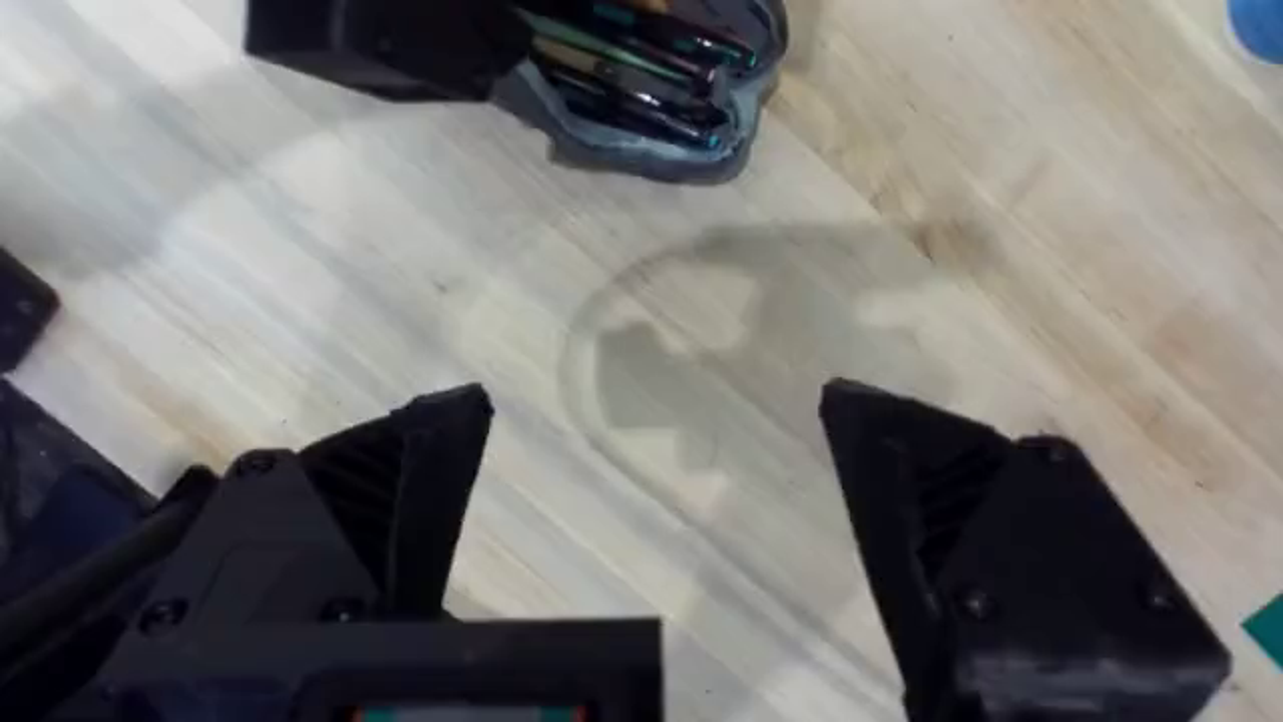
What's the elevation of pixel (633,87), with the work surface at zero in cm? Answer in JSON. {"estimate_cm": 3.8}
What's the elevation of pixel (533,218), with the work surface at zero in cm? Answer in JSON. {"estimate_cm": 0.0}
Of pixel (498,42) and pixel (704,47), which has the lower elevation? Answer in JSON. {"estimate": "pixel (704,47)"}
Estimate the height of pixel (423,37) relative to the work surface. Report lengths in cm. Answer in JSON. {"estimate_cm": 22.7}
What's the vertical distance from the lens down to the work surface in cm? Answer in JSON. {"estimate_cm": 45.1}
